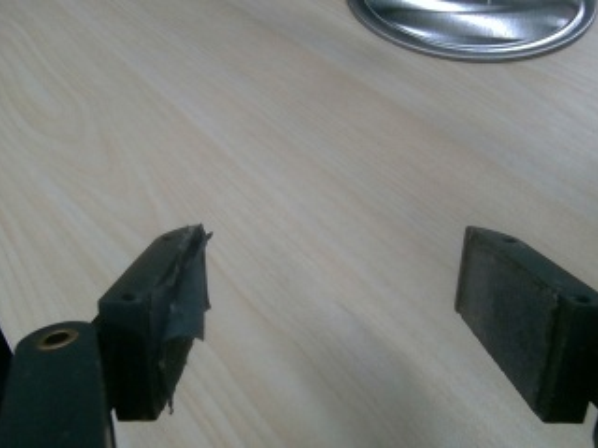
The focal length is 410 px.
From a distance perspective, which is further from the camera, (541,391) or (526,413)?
(526,413)

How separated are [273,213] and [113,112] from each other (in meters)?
0.108

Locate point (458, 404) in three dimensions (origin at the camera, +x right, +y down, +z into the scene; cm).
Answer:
(5.0, 5.7, 12.8)

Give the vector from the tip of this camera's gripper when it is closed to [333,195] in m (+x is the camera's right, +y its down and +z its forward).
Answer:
(0.007, -0.019, 0.061)

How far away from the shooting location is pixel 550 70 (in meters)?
0.210

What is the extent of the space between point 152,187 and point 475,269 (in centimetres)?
13.9

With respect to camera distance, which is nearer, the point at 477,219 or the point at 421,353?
the point at 421,353

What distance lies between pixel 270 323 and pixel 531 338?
0.089 metres

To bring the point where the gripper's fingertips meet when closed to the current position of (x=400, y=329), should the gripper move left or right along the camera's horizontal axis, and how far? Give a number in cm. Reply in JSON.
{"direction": "right", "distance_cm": 2.8}

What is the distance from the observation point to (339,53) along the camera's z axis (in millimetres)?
224

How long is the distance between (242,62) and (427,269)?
0.494ft

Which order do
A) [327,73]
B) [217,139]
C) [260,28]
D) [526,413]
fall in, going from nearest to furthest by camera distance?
[526,413], [217,139], [327,73], [260,28]

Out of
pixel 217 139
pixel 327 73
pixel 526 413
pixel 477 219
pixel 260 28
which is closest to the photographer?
pixel 526 413

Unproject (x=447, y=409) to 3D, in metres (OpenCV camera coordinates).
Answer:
(0.047, 0.059, 0.128)

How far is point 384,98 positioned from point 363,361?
130mm

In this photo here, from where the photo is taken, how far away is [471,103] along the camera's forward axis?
0.652 ft

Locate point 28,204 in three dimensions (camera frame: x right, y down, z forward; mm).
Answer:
(-120, -9, 178)

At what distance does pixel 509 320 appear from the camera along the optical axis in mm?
81

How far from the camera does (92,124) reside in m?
0.204

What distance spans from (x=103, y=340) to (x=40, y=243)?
0.418 ft

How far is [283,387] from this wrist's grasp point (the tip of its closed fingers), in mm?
53

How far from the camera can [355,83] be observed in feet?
0.691

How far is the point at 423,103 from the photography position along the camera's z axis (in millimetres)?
200

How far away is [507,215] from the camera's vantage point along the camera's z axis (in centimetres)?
16.4

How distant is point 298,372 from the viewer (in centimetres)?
13.6

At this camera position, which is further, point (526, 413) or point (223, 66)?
point (223, 66)

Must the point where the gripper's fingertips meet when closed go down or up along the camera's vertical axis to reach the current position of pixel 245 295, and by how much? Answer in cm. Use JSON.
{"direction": "down", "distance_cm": 2.0}
